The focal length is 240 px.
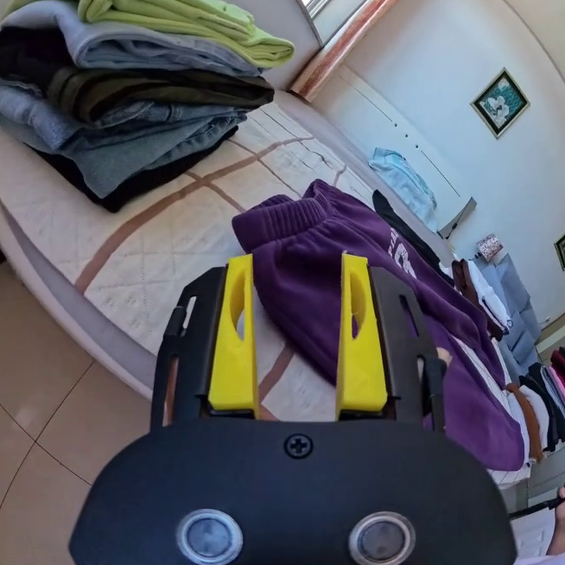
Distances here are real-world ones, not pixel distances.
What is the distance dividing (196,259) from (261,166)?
0.258 meters

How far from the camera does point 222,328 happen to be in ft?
0.276

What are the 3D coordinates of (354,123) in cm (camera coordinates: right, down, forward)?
(60.4, -131.6, 169.9)

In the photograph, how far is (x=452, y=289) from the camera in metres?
0.585

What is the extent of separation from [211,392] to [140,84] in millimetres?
184

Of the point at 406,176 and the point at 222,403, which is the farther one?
the point at 406,176

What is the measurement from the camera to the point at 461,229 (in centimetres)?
197.9

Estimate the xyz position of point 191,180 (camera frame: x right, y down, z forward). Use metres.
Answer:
(-0.103, -0.112, 0.245)

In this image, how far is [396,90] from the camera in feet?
4.793

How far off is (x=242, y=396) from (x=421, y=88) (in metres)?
2.384

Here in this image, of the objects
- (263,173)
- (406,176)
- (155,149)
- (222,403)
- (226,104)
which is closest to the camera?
(222,403)

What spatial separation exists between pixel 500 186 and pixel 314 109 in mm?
1906

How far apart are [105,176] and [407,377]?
21.0cm

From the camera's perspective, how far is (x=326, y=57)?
1.234 m

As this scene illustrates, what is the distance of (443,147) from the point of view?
1618mm

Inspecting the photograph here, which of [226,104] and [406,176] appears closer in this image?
[226,104]

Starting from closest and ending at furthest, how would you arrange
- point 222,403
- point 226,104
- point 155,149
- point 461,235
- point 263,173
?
point 222,403
point 155,149
point 226,104
point 263,173
point 461,235

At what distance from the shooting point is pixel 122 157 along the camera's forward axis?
0.485 feet

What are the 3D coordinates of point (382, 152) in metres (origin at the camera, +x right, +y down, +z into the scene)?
(0.820, -1.053, 1.701)

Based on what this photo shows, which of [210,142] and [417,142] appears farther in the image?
[417,142]

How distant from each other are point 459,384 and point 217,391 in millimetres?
502

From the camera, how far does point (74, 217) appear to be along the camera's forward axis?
0.506ft

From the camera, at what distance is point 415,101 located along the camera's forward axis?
147.1 centimetres
